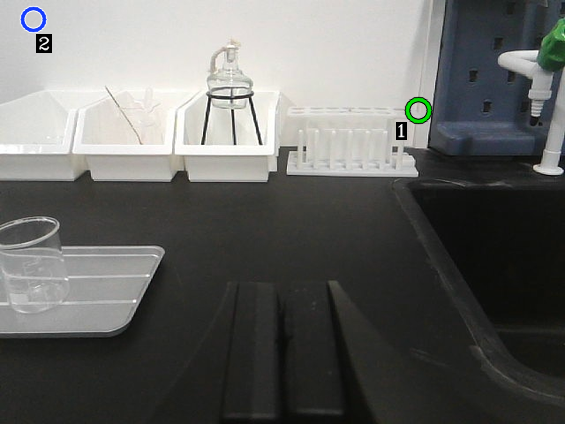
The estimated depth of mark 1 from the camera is 85.4 centimetres.
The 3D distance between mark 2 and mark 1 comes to 74.7 centimetres.
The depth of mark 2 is 81.9 centimetres.
